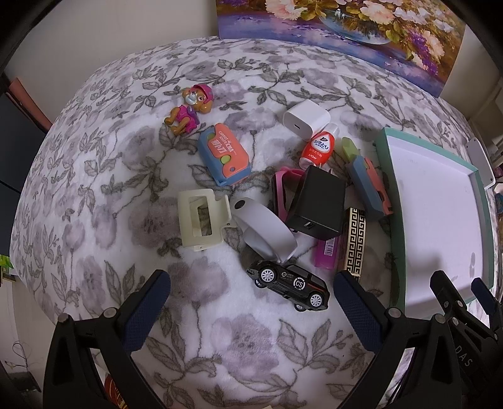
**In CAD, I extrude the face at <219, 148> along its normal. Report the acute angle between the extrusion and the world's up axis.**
7°

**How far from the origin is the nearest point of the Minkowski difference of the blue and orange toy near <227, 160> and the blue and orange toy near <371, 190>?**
3.8 in

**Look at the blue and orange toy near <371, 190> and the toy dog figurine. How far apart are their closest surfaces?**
6.8 in

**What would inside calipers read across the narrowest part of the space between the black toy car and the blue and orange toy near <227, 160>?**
3.1 in

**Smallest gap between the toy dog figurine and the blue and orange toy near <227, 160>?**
0.9 in

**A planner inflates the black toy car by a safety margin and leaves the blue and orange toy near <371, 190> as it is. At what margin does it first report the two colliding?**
2.9 in

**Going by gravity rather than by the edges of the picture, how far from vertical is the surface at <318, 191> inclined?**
79°

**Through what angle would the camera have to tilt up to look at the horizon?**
70°

